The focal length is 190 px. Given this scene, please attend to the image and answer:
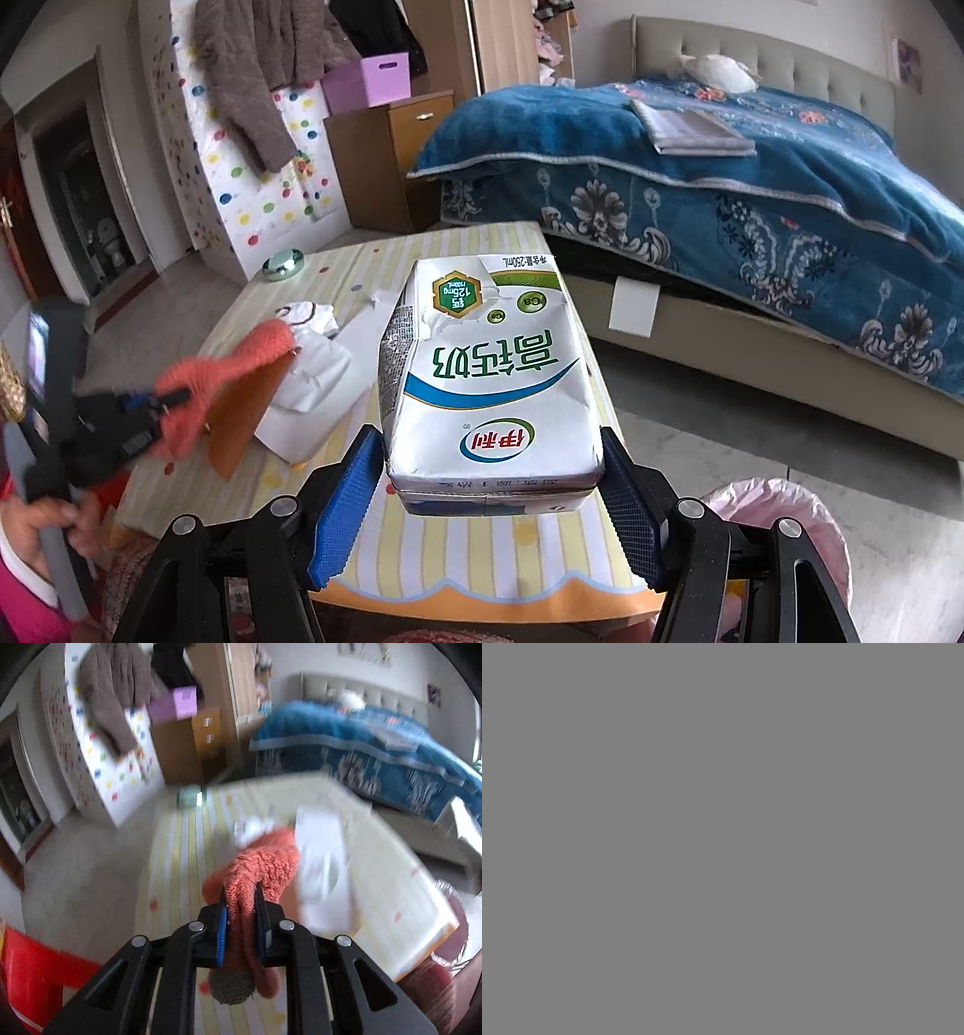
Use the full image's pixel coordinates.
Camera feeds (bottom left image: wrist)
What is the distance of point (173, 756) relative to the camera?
1310mm

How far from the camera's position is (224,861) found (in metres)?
0.258

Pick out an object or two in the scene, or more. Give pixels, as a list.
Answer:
- orange knitted glove (259, 872)

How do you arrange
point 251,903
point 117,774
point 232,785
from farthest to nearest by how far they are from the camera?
point 117,774
point 232,785
point 251,903

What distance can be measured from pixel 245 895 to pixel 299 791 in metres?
0.348

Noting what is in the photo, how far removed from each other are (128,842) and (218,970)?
1.194 metres

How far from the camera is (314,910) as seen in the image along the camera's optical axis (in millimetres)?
185

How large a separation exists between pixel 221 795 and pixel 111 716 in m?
1.025

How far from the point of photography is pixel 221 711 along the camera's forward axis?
127.8 centimetres

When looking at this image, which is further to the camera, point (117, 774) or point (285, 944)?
point (117, 774)

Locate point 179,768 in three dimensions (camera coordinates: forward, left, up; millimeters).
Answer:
(1373, 491, 575)

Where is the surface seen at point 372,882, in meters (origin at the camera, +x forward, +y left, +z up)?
(0.198, -0.176, -0.056)

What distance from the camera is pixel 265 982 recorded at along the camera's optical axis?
72 mm

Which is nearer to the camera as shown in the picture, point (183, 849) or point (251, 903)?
point (251, 903)

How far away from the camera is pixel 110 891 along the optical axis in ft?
2.486

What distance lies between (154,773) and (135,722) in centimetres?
48.4

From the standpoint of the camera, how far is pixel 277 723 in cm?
46.7

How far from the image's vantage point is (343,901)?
18.7 cm
